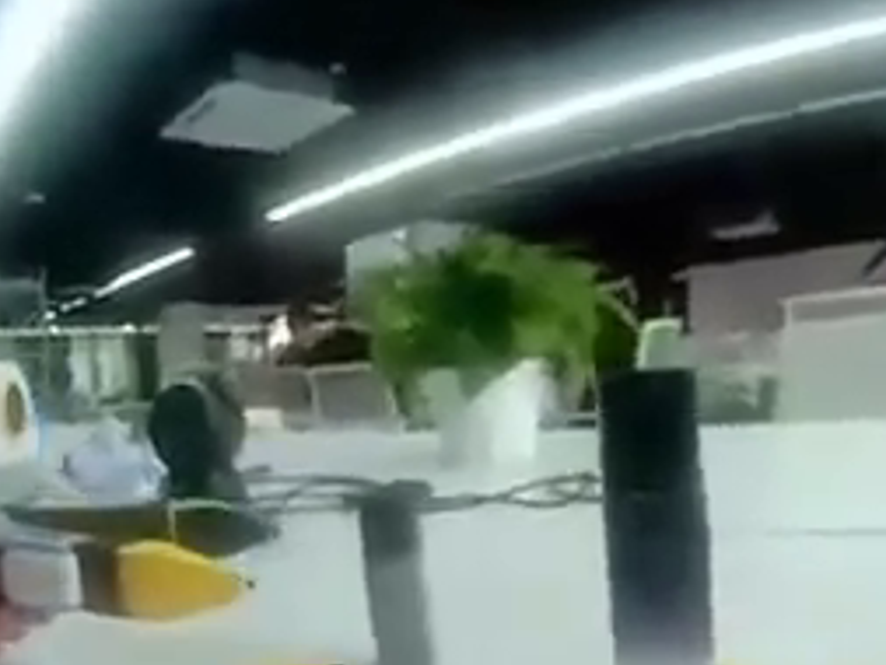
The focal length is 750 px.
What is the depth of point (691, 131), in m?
4.981
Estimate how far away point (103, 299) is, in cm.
519.4
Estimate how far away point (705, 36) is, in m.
3.884
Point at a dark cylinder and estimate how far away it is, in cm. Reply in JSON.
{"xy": [646, 407], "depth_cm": 20.7}
